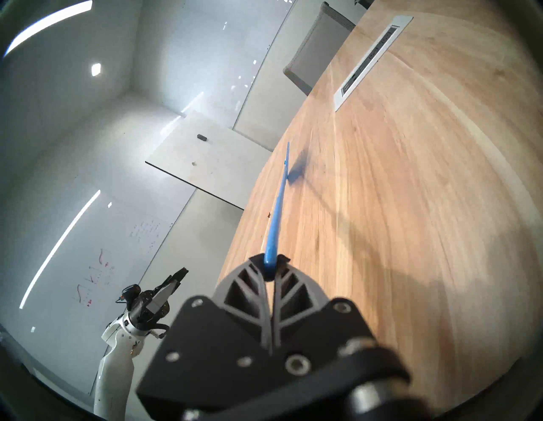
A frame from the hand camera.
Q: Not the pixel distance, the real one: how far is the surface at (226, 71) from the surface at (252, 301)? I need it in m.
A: About 3.109 m.
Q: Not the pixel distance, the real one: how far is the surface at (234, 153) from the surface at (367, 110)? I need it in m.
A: About 2.619 m.
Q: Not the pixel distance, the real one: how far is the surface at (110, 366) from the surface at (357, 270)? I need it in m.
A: About 0.580 m.
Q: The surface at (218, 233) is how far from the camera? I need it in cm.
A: About 236.8 cm.
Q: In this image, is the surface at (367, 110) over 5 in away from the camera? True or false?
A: True.
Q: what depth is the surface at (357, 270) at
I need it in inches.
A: About 7.2 in.
